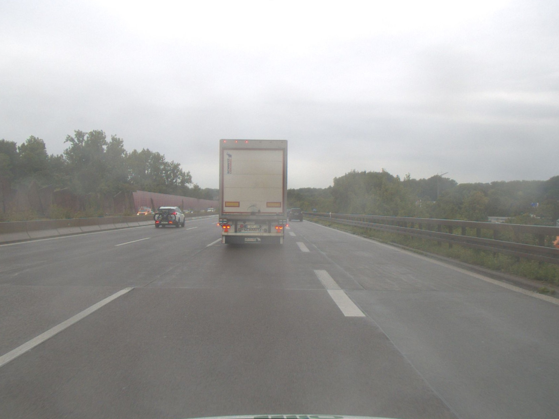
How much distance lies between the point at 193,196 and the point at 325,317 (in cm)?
1297

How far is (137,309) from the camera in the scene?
828cm

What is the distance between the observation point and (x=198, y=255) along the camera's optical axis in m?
18.1

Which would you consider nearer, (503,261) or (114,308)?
(114,308)

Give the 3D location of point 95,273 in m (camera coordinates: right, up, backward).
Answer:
(-4.16, -1.39, -12.71)

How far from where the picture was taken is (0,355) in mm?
5784

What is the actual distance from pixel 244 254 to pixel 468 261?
6901 mm

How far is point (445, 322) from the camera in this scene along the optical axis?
7.77 m

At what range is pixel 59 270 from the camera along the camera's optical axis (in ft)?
43.9

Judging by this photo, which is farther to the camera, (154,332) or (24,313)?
(24,313)

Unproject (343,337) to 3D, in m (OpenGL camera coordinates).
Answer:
(0.76, -1.46, -6.76)

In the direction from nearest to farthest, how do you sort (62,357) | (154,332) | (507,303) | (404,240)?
(62,357) < (154,332) < (507,303) < (404,240)

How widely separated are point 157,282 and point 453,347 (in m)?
6.71

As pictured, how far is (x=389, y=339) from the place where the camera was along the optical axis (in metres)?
6.64

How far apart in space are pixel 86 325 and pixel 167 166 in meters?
13.5

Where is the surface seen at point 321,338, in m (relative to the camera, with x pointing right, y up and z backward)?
(0.50, -1.46, -6.74)

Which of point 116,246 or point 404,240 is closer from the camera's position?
point 116,246

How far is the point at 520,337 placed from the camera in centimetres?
692

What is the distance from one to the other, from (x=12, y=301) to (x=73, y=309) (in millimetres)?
1460

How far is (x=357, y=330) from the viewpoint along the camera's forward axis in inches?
283

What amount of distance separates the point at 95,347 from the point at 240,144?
1475 cm

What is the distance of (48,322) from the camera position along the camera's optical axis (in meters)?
7.31

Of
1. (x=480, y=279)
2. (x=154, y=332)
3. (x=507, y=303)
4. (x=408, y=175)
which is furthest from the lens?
(x=408, y=175)
